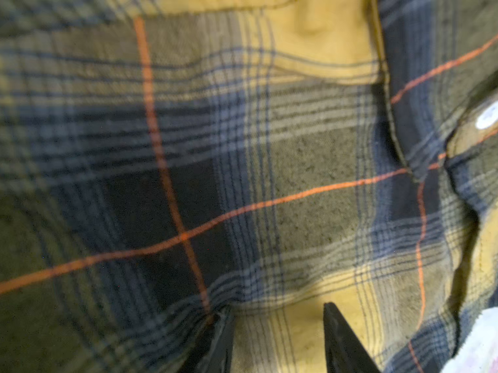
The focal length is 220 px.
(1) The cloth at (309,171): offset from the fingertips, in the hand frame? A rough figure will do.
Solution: right by 12 mm; up by 54 mm; forward by 22 mm
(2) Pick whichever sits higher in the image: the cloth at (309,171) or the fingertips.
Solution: the cloth at (309,171)
